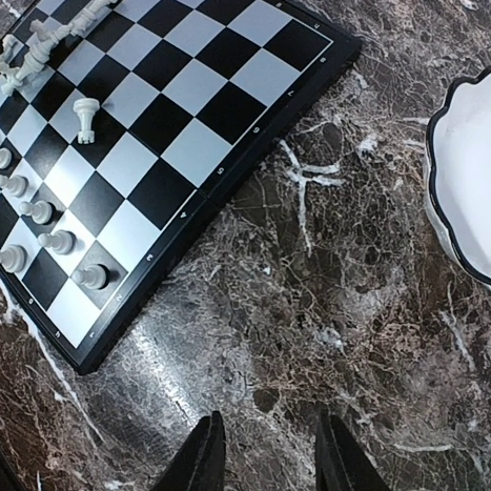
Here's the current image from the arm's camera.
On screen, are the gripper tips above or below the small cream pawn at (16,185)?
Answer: Below
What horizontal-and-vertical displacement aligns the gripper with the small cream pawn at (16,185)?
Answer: 17.7 cm left, 3.8 cm up
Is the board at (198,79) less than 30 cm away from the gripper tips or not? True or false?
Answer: True
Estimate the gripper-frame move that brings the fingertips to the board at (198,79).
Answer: 4.6 cm left, 9.4 cm up, 17.1 cm forward
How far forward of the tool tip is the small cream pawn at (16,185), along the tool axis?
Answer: 14.2 cm
